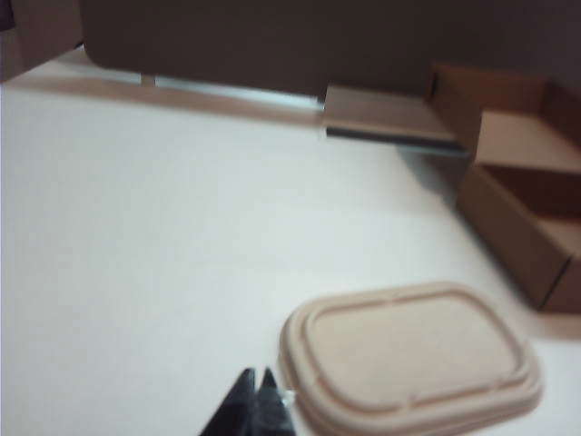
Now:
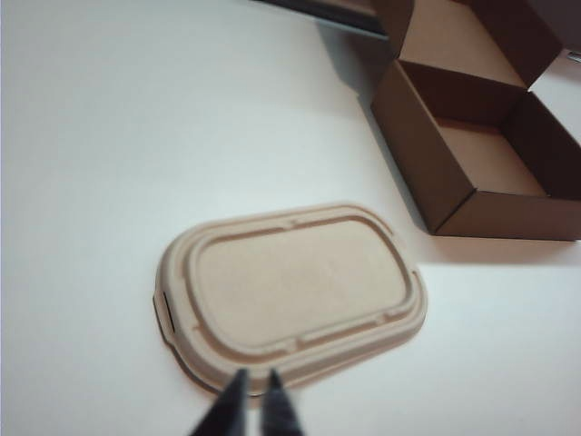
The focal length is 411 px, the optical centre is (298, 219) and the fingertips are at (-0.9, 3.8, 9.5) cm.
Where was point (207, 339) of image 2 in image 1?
[328, 391]
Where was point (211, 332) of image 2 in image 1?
[330, 386]
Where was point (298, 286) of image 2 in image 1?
[406, 351]
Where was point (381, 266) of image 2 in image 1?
[488, 337]
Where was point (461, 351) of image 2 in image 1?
out of view
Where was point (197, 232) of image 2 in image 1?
[310, 304]
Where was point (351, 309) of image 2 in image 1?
[462, 374]
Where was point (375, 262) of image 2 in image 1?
[480, 333]
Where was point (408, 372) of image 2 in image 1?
out of view
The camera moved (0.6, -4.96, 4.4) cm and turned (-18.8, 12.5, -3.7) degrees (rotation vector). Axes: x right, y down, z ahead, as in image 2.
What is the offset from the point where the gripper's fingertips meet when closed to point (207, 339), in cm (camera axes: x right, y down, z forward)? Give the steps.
In image 1: (328, 391)
Lens distortion: small
Without the rotation = (328, 391) rotated by (18.8, -12.5, 3.7) degrees = (232, 246)
Shift in y = 246 - 339 = -93 px
Pixels from centre = 246 - 219 = 27 px
Depth = (focal length * move down - pixels from centre * move ahead) / shift = (411 * (-4.96) - 27 * 4.4) / (-93) = (-2038.56 - 118.8) / (-93) = -2157.36 / (-93) = 23.2 cm
Right of the camera = (x - centre x) * depth / focal length = (207 - 298) * 23.2 / 411 = -5.1 cm
Down from the camera = (y - centre y) * depth / focal length = (339 - 219) * 23.2 / 411 = 6.8 cm
Offset = (right, down, depth) - fingertips = (-5.1, 6.8, 23.2) - (-0.9, 3.8, 9.5) = (-4.2, 3.0, 13.7) cm
Between the fingers? no
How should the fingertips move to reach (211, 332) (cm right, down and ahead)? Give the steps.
In image 1: (330, 386)
Lens distortion: small
Without the rotation = (330, 386) rotated by (18.8, -12.5, 3.7) degrees = (234, 242)
Shift in y = 242 - 332 = -90 px
Pixels from centre = 242 - 219 = 23 px
Depth = (focal length * move down - pixels from centre * move ahead) / shift = (411 * (-4.96) - 23 * 4.4) / (-90) = (-2038.56 - 101.2) / (-90) = -2139.76 / (-90) = 23.8 cm
Right of the camera = (x - centre x) * depth / focal length = (211 - 298) * 23.8 / 411 = -5.0 cm
Down from the camera = (y - centre y) * depth / focal length = (332 - 219) * 23.8 / 411 = 6.5 cm
Offset = (right, down, depth) - fingertips = (-5.0, 6.5, 23.8) - (-0.9, 3.8, 9.5) = (-4.1, 2.7, 14.3) cm
Between the fingers? no
